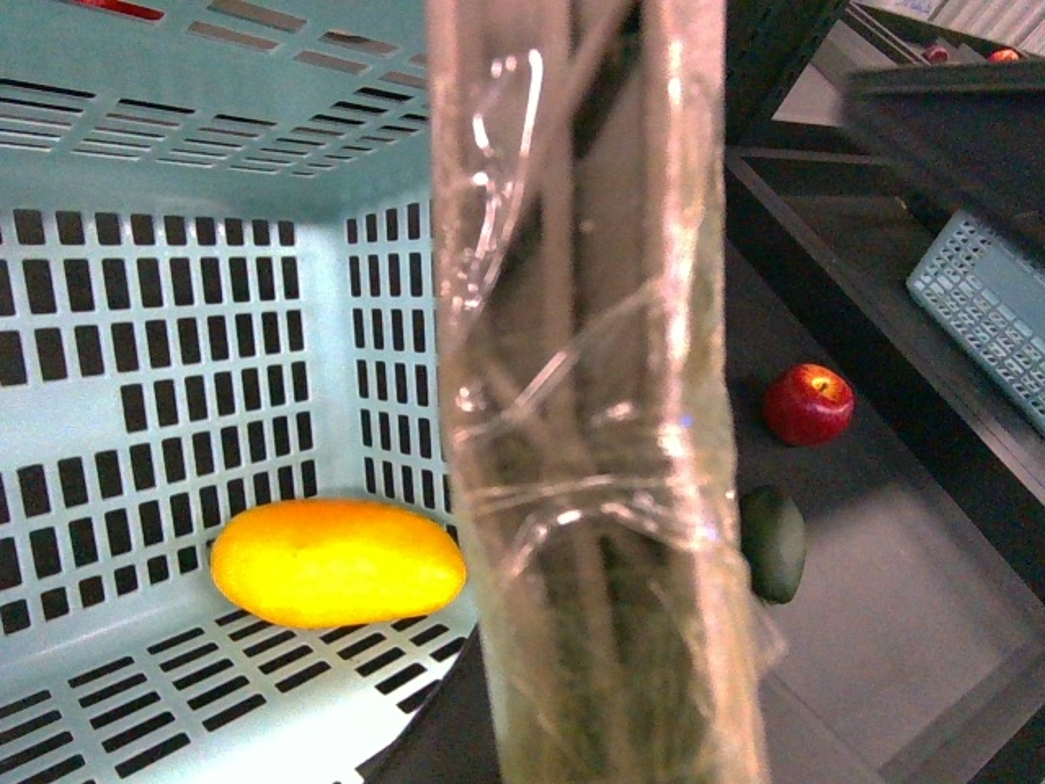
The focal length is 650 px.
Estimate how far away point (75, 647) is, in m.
0.279
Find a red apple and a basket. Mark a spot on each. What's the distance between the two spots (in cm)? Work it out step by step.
Red apple: at (807, 407), depth ≈ 64.7 cm
Basket: at (219, 335), depth ≈ 30.0 cm
Gap in the image plane ≈ 42.6 cm
Depth gap = 64.7 - 30.0 = 34.7 cm
Total distance = sqrt(gap in the image plane^2 + depth gap^2) = sqrt(42.6^2 + 34.7^2) = 54.9 cm
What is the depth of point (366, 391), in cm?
33.8
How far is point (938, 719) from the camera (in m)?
0.533
